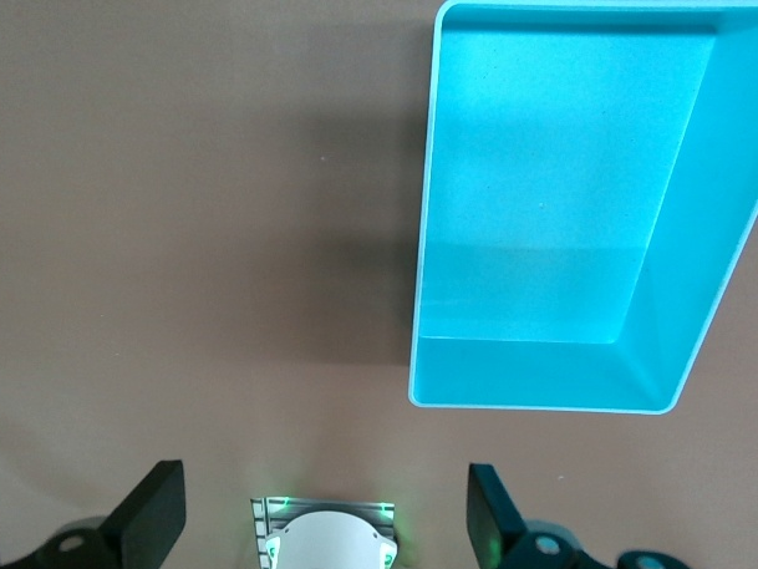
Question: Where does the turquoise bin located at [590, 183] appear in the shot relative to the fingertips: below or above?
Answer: above

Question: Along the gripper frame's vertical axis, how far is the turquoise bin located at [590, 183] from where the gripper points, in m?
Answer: 0.134 up

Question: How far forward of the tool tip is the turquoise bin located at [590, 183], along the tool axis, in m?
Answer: 0.288

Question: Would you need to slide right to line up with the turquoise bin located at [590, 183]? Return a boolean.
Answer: true

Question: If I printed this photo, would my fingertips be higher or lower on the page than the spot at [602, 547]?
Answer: higher

